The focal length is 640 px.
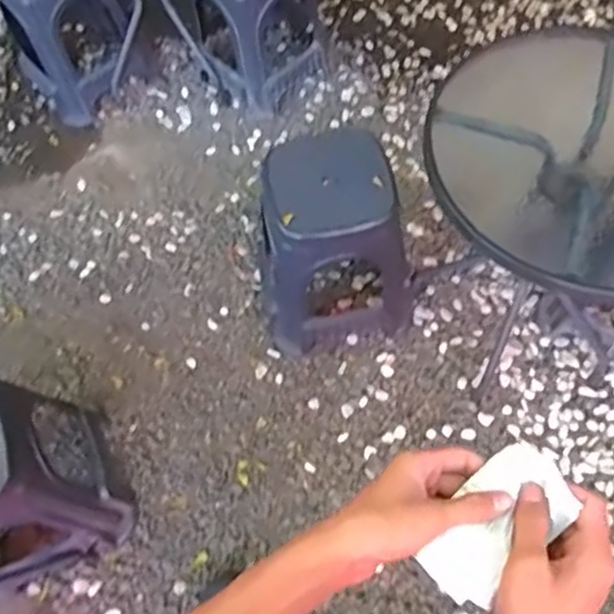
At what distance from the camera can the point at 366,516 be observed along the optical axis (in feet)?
1.451

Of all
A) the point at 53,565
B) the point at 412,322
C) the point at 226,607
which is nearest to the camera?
the point at 226,607

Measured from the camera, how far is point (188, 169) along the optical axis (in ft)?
6.914

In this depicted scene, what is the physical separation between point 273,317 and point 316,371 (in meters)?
0.183

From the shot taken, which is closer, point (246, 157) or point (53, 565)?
point (53, 565)

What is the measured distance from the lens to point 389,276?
178.8 cm

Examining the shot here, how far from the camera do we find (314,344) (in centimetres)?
170.4

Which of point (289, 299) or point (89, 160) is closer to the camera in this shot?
point (289, 299)

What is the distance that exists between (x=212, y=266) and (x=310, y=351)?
42.6cm

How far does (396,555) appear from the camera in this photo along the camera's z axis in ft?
1.436

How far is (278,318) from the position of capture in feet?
5.544

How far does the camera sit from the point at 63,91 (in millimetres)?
2190

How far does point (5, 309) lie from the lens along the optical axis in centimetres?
190.1

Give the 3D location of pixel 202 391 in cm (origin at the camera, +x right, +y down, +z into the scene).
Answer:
(-27.5, 22.2, 169.4)

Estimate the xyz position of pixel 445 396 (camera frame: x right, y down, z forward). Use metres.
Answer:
(0.354, 0.230, 1.644)

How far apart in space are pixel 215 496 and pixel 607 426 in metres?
0.984

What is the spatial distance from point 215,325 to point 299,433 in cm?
39.1

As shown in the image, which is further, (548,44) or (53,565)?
(53,565)

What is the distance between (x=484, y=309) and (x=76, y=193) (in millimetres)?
1352

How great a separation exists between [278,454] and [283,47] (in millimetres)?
1492

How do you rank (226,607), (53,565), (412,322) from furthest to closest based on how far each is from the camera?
(412,322), (53,565), (226,607)

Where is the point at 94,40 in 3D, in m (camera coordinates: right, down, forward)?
(-0.798, -1.003, 2.418)

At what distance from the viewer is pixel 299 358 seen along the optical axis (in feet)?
5.649
